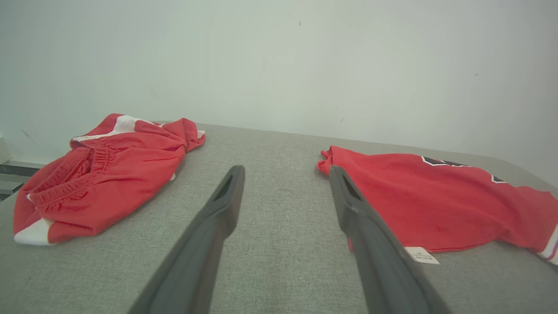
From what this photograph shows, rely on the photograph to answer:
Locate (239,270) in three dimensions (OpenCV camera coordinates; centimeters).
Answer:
(-4.0, 10.2, 20.5)

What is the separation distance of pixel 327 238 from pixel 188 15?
643 mm

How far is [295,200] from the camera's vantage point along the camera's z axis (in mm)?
286

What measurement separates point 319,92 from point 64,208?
0.62 meters

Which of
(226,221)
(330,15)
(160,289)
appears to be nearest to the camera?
(160,289)

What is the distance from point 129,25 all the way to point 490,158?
1.04 meters

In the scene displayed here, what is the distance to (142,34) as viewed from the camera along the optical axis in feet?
1.85

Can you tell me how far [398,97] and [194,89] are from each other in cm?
63.1

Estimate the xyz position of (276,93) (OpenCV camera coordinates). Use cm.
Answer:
(-1.0, -22.3, 64.7)

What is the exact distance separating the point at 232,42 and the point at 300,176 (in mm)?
465

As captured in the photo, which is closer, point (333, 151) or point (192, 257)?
point (192, 257)

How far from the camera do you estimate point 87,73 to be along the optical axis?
603mm

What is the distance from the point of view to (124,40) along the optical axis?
569mm

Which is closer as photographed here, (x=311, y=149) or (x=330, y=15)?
(x=311, y=149)

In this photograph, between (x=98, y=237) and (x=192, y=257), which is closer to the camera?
(x=192, y=257)

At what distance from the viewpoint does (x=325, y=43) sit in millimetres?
584

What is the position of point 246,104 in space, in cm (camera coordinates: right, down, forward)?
(-10.4, -19.5, 66.0)

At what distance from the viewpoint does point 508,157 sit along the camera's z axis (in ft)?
2.52

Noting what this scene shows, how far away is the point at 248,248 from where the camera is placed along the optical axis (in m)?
0.22

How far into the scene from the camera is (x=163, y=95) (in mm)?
642

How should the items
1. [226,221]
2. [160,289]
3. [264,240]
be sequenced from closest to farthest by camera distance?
[160,289] → [226,221] → [264,240]

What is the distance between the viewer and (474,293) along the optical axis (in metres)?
0.21

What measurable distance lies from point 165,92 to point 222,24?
0.868ft
